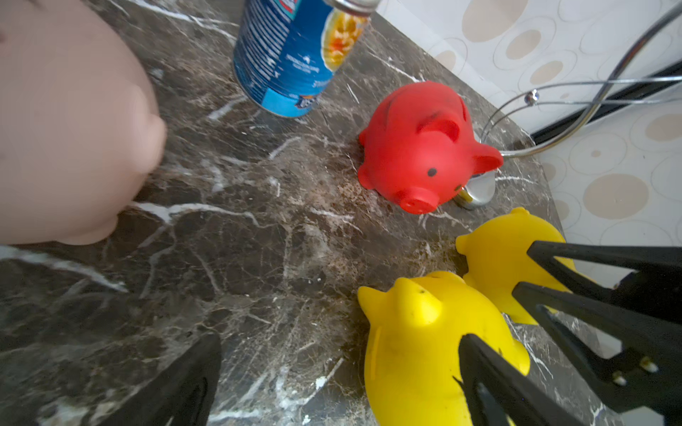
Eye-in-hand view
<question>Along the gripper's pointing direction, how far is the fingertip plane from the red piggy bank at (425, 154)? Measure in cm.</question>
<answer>13.0 centimeters.</answer>
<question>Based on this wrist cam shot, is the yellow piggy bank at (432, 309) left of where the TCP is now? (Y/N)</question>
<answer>N.</answer>
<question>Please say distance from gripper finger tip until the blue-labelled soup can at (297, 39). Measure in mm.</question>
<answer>176 millimeters.</answer>
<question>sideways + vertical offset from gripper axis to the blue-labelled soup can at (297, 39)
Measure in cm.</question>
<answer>2.8 centimeters left, 11.3 centimeters up.</answer>
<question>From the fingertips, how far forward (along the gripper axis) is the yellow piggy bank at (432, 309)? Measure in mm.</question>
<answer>46 millimeters.</answer>
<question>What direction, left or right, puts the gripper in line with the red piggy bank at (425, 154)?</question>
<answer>Right.</answer>
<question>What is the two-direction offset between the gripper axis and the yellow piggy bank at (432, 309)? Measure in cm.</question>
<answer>5.9 centimeters right, 3.1 centimeters down.</answer>
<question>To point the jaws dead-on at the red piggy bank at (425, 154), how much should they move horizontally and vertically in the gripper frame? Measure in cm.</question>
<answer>7.0 centimeters right, 4.0 centimeters up.</answer>
